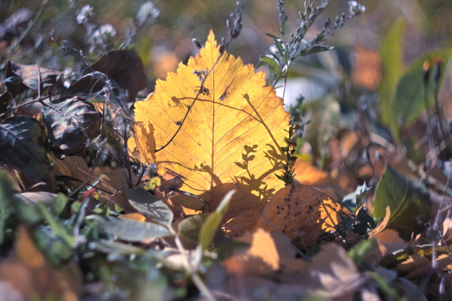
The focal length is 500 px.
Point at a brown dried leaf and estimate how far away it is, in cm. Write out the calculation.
Location: (301, 213)
Endpoints: (262, 214), (349, 212)
Size in pixels = sqrt((349 - 262)^2 + (214 - 212)^2) = 87 px
Real size ≈ 3.5 cm
Distance from the camera = focal length * real size / size in pixels = 500 * 3.5 / 87 = 20.1 cm
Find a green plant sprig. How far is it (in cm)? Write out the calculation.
Location: (289, 156)
Endpoints: (286, 185), (291, 122)
Size in pixels = sqrt((291 - 286)^2 + (185 - 122)^2) = 63 px
Real size ≈ 2.6 cm
Distance from the camera = focal length * real size / size in pixels = 500 * 2.6 / 63 = 20.6 cm
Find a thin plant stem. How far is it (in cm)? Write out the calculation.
Location: (285, 81)
Endpoints: (283, 100), (287, 65)
Size in pixels = sqrt((287 - 283)^2 + (100 - 65)^2) = 35 px
Real size ≈ 1.6 cm
Distance from the camera = focal length * real size / size in pixels = 500 * 1.6 / 35 = 22.9 cm
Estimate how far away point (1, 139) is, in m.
0.204
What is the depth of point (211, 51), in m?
0.195
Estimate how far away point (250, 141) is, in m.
0.206
